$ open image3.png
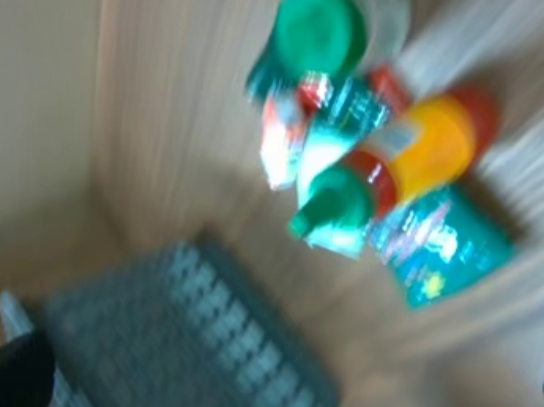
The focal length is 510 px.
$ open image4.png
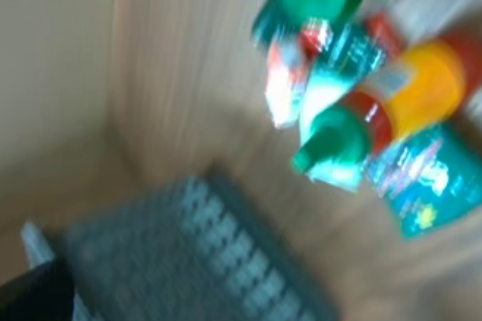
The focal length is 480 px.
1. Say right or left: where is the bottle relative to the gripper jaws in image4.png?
right
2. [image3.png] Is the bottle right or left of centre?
right
